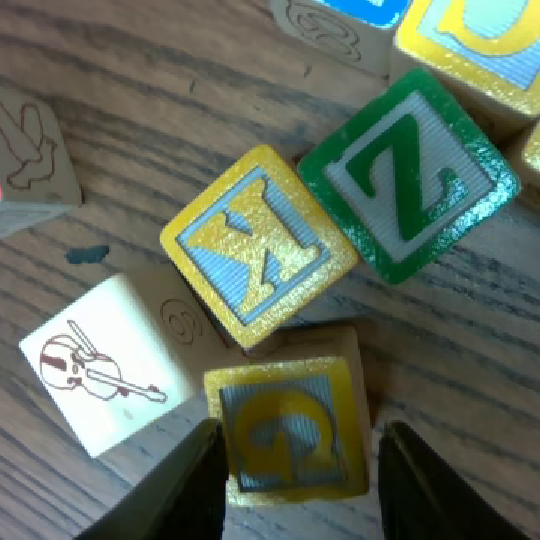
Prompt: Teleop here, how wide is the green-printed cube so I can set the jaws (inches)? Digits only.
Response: 1.2

